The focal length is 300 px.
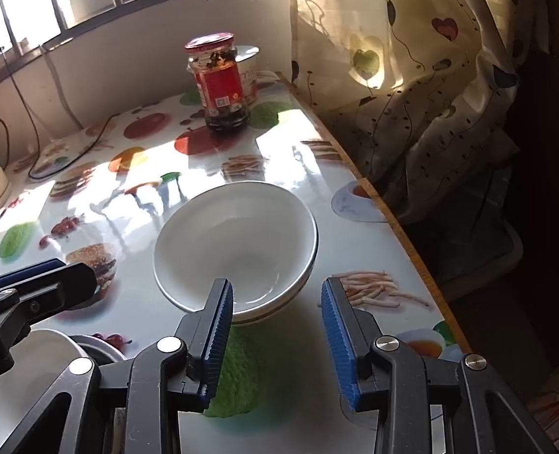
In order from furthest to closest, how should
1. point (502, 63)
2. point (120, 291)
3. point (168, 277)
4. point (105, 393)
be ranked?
point (502, 63), point (120, 291), point (168, 277), point (105, 393)

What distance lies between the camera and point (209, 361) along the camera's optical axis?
0.252ft

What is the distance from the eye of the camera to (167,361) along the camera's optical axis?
7.1 centimetres

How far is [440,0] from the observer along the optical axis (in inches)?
13.25

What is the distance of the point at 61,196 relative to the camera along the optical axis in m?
0.363

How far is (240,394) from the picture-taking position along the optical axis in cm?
17.7

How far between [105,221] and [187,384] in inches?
12.03

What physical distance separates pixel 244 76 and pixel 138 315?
359mm

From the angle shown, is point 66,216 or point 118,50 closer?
point 66,216

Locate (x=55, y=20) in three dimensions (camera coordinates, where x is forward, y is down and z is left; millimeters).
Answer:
(388, -430, 479)

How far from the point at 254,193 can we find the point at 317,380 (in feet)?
0.459

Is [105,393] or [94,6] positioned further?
[94,6]

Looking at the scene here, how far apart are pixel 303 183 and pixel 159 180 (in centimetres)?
17.9

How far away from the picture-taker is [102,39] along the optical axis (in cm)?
44.7

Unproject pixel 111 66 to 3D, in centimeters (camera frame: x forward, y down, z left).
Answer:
(49.3, -33.3, 35.3)

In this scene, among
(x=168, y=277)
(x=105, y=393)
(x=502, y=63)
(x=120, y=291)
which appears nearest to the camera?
(x=105, y=393)

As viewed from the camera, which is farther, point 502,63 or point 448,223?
point 448,223

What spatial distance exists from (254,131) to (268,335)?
0.921 ft

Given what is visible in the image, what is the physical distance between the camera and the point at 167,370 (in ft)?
0.228

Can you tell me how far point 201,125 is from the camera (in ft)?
1.421

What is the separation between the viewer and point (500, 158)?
1.811ft

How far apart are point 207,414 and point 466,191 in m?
0.568

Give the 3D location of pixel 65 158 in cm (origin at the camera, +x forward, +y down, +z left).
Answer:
(45.1, -12.4, 40.3)
